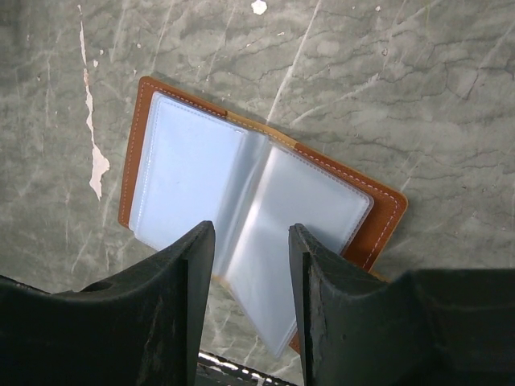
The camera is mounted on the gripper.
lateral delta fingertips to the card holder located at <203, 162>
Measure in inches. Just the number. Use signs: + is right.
-1.2
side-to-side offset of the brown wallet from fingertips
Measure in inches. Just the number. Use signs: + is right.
+2.4
